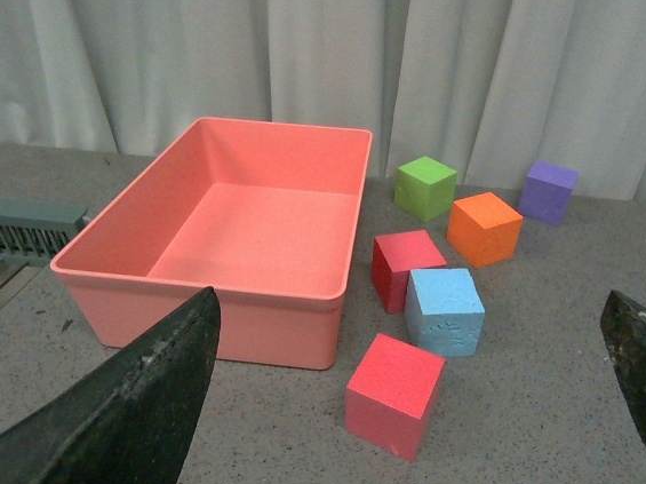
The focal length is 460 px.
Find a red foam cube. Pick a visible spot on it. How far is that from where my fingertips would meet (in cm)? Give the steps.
Where the fingertips would meet: at (411, 304), depth ~ 10.2 cm
Red foam cube: at (392, 387), depth ~ 33.7 cm
Forward = object depth - fingertip depth = 33.7 - 10.2 = 23.5 cm
Right of the fingertips ~ 1.0 cm
Down from the fingertips ~ 10.4 cm
Distance = sqrt(forward**2 + right**2 + down**2) = sqrt(23.5**2 + 1.0**2 + 10.4**2) = 25.7 cm
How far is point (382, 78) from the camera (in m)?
0.648
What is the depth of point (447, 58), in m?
0.613
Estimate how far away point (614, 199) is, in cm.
71.6
